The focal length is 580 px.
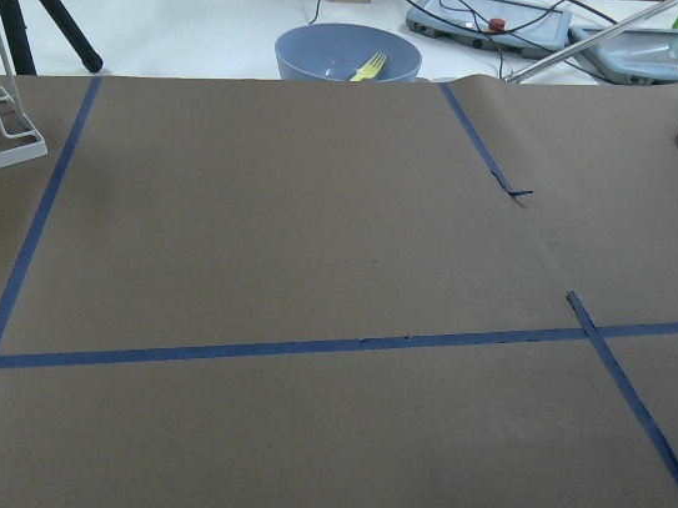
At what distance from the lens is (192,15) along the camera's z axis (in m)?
1.080

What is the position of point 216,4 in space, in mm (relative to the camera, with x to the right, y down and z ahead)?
(-239, -487, 1129)

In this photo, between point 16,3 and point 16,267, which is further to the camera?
point 16,3

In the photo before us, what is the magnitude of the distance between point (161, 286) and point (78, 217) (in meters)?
0.109

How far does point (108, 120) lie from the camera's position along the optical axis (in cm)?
57.7

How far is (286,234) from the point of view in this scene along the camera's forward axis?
0.469 m

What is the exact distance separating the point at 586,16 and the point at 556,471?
3.726 ft

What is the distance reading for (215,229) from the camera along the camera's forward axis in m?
0.466

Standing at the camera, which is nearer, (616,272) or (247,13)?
(616,272)

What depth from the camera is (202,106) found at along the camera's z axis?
615 millimetres

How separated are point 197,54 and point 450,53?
1.441 feet

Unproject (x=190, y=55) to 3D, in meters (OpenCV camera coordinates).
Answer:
(-0.243, -0.325, 0.947)

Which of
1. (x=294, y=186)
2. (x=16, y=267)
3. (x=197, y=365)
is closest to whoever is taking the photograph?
(x=197, y=365)

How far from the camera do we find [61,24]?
2.616ft

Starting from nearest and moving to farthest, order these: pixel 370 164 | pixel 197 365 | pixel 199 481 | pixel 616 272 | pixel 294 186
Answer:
pixel 199 481 → pixel 197 365 → pixel 616 272 → pixel 294 186 → pixel 370 164

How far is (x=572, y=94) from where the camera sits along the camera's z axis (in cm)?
71.6

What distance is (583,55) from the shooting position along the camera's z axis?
3.491ft

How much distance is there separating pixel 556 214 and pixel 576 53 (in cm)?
61.6

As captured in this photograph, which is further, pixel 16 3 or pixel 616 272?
pixel 16 3

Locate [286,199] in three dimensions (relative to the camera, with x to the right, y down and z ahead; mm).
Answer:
(-46, -48, 505)

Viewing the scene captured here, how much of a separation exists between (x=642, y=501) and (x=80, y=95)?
60.9cm

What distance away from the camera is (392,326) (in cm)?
40.3

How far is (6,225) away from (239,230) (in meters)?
0.178
